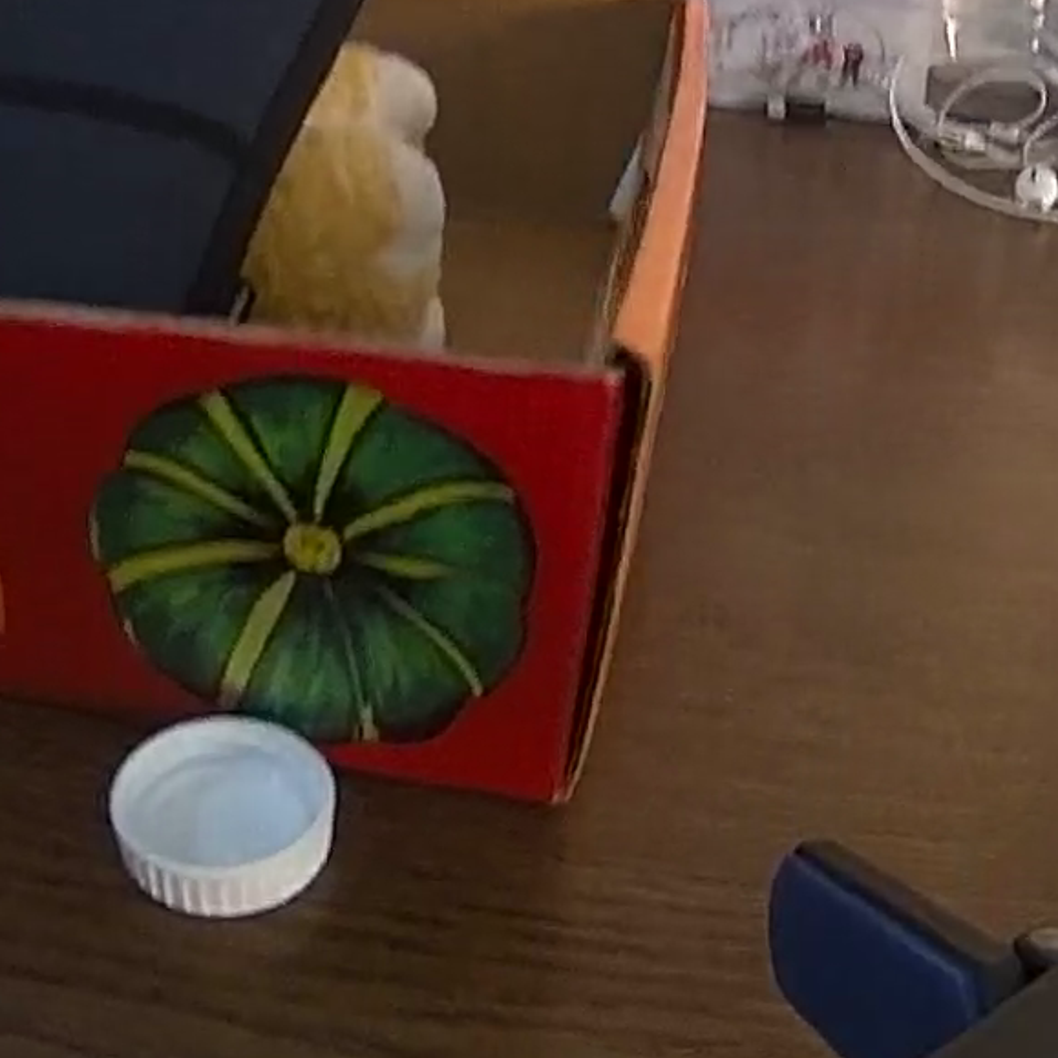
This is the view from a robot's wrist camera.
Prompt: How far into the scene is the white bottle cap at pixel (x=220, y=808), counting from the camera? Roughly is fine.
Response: about 18 cm

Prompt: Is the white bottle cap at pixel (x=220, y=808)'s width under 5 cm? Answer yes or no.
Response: yes

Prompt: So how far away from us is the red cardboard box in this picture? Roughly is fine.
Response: about 17 cm

